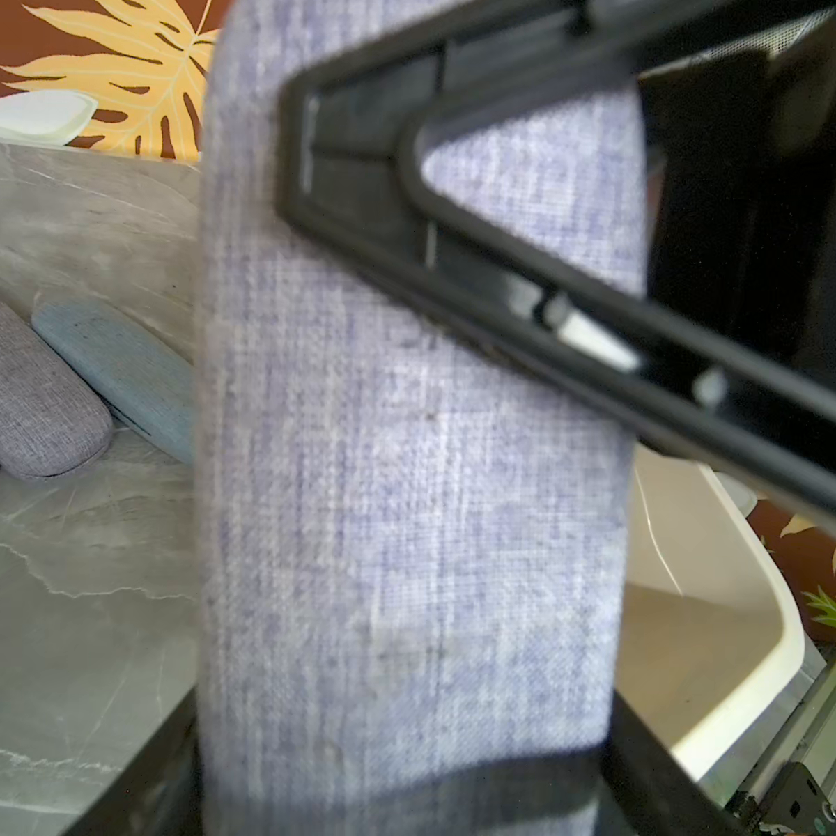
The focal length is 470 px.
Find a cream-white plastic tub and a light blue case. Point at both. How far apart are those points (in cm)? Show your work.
Cream-white plastic tub: pixel (710, 631), depth ≈ 26.7 cm
Light blue case: pixel (129, 367), depth ≈ 32.5 cm
Offset across the image ≈ 39.3 cm
Depth offset = 32.5 - 26.7 = 5.8 cm
Straight-line distance = √(offset across the image² + depth offset²) = √(39.3² + 5.8²) = 39.7 cm
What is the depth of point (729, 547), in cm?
27.3
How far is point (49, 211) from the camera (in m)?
0.405
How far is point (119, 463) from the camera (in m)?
0.321
